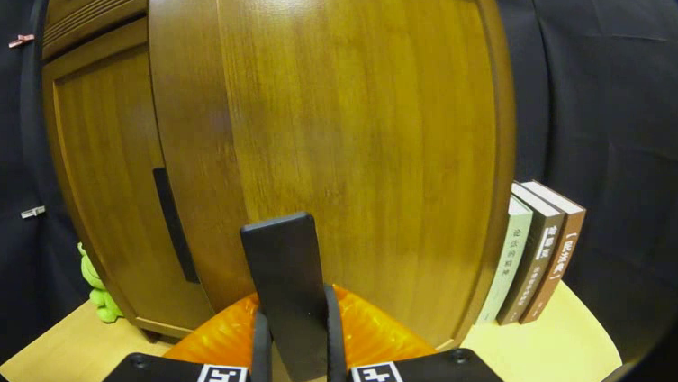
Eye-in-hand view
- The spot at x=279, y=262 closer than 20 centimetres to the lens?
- Yes
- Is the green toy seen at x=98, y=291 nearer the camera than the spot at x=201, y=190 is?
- No
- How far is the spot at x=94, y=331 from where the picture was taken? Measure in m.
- ~0.398 metres
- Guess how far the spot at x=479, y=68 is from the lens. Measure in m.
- ~0.189 metres
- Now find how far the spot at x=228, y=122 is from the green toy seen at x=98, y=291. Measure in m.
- ~0.635 metres
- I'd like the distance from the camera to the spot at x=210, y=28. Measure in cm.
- ~9.9 centimetres
